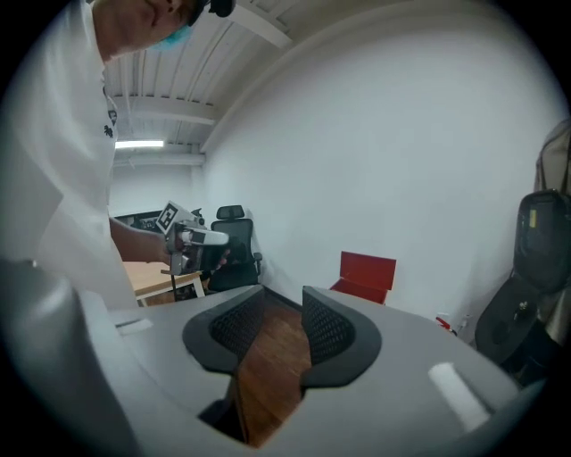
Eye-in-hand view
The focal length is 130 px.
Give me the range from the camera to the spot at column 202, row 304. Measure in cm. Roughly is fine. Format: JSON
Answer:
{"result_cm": 7}
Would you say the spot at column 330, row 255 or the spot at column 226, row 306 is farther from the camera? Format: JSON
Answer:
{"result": "spot at column 330, row 255"}
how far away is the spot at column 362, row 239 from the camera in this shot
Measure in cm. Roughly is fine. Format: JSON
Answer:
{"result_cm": 69}
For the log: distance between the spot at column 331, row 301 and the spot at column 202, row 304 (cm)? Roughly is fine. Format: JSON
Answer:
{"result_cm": 8}
